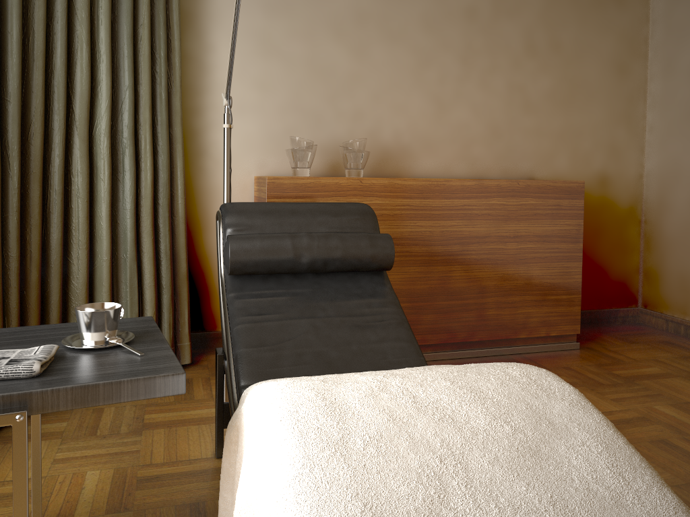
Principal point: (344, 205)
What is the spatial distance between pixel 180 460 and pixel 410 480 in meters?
1.24

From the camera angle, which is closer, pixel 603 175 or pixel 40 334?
pixel 40 334

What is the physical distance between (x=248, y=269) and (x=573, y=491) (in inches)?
48.2

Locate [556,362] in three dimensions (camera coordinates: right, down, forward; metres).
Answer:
(1.04, 0.78, 2.93)

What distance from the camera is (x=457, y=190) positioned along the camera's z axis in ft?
9.56

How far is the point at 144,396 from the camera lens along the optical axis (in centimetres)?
110

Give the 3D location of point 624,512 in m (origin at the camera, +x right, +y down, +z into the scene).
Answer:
(0.40, 0.44, 0.86)

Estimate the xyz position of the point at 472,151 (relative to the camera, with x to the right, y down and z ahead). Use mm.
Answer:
(729, -306, 3416)

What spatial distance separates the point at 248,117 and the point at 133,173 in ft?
2.44

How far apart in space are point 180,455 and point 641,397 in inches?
72.6

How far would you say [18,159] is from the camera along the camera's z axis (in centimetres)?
209

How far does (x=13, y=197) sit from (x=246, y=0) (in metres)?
1.53

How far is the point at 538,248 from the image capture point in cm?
306

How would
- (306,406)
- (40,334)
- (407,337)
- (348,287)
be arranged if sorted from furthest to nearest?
1. (348,287)
2. (407,337)
3. (40,334)
4. (306,406)

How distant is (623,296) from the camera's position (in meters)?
3.76

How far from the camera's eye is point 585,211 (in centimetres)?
365

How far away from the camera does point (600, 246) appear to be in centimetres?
369

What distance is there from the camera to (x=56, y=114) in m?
2.25

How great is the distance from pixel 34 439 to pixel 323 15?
94.0 inches

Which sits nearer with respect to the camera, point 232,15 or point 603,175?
point 232,15

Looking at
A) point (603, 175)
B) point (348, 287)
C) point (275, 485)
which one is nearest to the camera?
point (275, 485)

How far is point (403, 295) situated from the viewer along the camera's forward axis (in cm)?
286

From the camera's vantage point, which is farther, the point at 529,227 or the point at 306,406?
the point at 529,227
